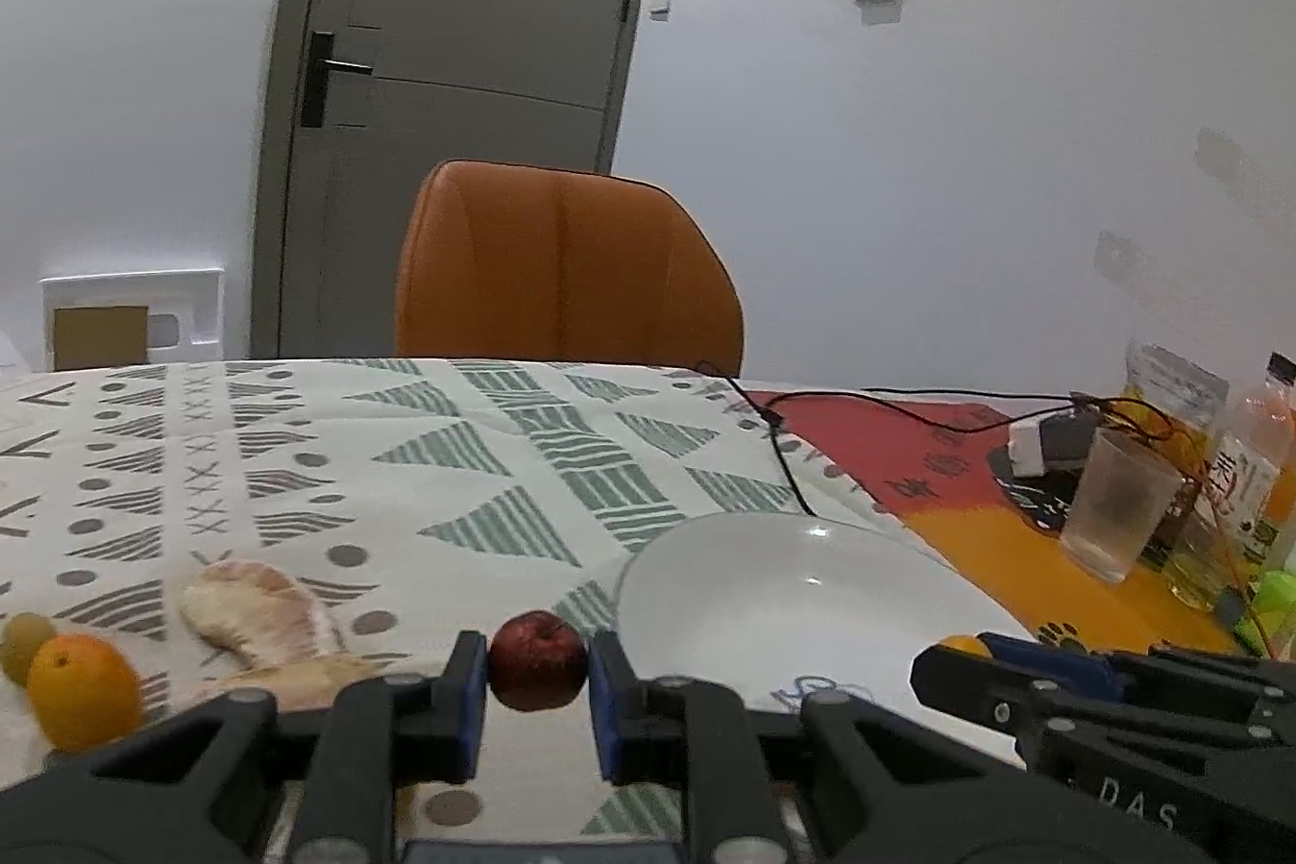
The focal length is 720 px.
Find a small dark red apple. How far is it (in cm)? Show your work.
Position in the image: (535, 651)
Edges: (537, 610), (537, 710)
Apparent size = 710 - 610 = 100 px
Actual size ~ 2.0 cm
Depth = focal length * actual size / apparent size = 720 * 2.0 / 100 = 14.4 cm
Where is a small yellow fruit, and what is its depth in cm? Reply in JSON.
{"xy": [28, 633], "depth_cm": 20.1}
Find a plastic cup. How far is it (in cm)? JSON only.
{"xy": [1127, 485], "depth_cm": 39.2}
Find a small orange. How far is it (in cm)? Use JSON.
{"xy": [81, 685], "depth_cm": 18.0}
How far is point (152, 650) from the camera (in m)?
0.237
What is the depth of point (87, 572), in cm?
25.8
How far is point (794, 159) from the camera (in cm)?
114.8
